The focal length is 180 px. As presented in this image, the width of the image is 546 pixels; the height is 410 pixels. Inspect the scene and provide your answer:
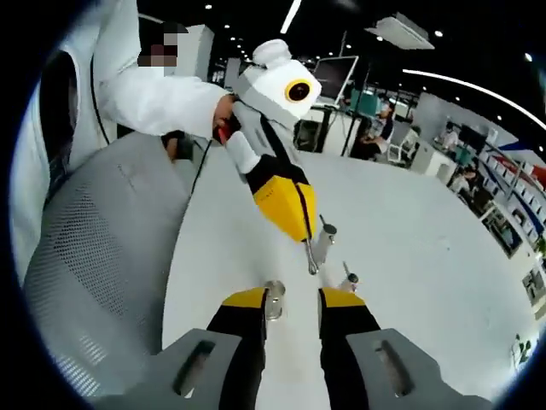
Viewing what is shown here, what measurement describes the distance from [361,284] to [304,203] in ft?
0.576

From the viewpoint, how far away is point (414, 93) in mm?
3674

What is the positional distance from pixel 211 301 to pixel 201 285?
0.084ft

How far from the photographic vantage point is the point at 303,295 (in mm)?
214

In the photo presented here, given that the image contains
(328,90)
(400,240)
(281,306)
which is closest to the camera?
(281,306)

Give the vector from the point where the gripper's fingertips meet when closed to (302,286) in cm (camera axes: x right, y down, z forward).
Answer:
(2.1, 4.2, 10.0)

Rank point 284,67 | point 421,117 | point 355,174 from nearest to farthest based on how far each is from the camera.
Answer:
1. point 284,67
2. point 355,174
3. point 421,117

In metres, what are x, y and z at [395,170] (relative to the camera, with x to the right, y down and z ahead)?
(0.492, -0.170, 0.680)

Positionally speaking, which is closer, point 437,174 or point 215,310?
point 215,310

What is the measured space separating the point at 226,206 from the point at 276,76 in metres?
0.251

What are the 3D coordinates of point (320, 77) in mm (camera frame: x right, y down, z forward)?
(180, -650, 711)

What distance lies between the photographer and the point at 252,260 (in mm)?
248

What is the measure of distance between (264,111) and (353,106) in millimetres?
1953

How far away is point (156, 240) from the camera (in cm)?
23.3

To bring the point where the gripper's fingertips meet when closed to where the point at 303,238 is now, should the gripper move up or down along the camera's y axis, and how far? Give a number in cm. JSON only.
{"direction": "up", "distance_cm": 4.0}

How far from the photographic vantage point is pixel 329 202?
39.3 cm

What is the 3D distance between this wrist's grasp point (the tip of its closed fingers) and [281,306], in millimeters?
90

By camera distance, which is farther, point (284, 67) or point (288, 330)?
point (288, 330)

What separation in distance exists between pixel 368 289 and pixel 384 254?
0.091m

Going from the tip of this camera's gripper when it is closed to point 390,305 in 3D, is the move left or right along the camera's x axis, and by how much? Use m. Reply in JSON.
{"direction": "right", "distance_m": 0.152}

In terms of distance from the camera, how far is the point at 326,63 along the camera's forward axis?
26.37 inches

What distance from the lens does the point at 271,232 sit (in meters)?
0.295

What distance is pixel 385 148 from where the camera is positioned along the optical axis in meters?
2.022

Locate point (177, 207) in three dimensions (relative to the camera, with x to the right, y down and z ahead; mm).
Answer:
(-200, -2, 297)

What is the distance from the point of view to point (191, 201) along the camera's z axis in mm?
325

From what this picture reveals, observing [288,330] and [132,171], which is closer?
[288,330]

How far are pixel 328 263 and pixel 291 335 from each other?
125mm
